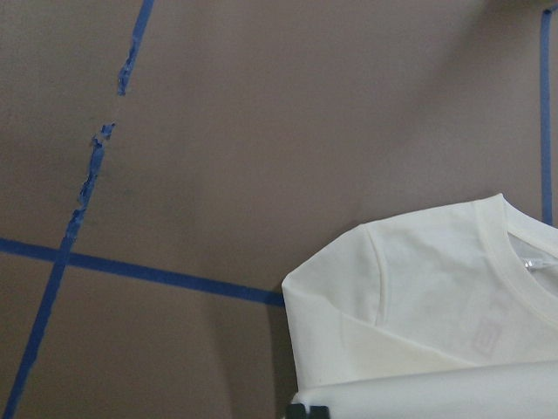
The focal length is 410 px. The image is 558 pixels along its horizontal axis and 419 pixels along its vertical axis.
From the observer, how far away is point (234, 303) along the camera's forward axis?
1.031 feet

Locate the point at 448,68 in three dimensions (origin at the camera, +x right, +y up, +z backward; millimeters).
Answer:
(165, 140, -395)

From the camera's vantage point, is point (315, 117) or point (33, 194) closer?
point (33, 194)

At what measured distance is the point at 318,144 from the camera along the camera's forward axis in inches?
14.10

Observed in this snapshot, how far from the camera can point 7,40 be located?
0.35 meters

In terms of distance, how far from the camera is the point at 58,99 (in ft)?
1.13

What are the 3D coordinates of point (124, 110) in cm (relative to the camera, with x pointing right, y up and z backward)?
(-13.3, 8.7, -34.8)

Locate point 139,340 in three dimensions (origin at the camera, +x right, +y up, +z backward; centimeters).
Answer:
(-10.3, -9.5, -30.0)

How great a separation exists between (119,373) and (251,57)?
286mm

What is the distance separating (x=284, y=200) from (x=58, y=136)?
19.5 cm

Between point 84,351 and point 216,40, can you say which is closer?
point 84,351

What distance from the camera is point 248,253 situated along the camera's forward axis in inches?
12.83

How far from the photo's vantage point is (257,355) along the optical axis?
306mm

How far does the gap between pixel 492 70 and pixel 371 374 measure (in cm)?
31.2

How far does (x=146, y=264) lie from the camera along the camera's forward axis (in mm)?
315

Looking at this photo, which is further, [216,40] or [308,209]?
[216,40]

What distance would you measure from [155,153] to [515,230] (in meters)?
0.32

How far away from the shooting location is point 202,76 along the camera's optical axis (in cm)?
36.4

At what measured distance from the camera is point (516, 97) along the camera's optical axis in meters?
0.39

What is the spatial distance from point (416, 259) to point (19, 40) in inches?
15.47

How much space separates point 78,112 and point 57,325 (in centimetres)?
17.4

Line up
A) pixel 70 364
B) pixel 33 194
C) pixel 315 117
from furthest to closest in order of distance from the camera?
pixel 315 117, pixel 33 194, pixel 70 364

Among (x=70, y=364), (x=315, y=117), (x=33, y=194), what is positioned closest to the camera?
(x=70, y=364)
